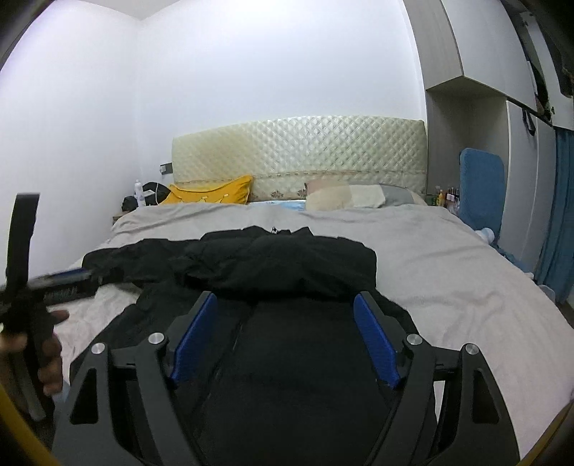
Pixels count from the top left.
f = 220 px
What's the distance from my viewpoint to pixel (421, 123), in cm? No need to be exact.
108 cm.
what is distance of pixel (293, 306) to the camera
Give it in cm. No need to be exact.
38 cm.
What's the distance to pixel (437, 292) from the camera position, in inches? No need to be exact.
16 in.
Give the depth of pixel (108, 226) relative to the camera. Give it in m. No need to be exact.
1.30 m.
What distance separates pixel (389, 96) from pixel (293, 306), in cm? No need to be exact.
143 cm.
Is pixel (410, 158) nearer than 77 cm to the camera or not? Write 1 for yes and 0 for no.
0
